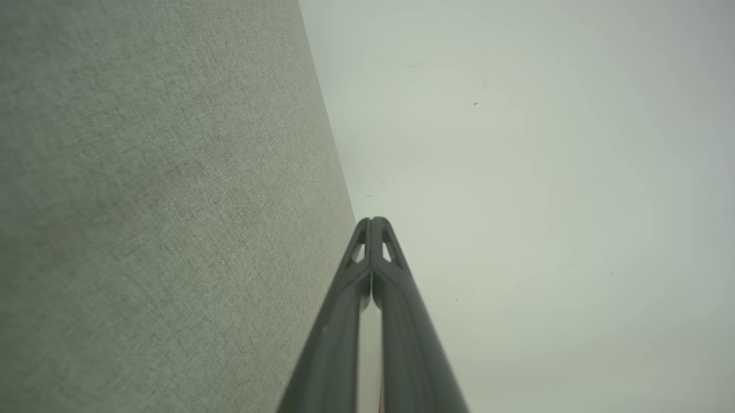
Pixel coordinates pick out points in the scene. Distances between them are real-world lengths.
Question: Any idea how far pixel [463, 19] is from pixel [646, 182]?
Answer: 41.1 cm

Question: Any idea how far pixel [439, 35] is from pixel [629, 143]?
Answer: 36.3 cm

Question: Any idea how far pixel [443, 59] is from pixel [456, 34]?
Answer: 3.7 cm

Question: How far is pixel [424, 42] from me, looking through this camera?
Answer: 41.8 cm

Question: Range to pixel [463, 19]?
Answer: 40.1 cm

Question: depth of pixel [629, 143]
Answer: 44.6 cm

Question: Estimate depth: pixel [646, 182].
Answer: 45.4 cm

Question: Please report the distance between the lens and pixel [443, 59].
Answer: 42.4 cm

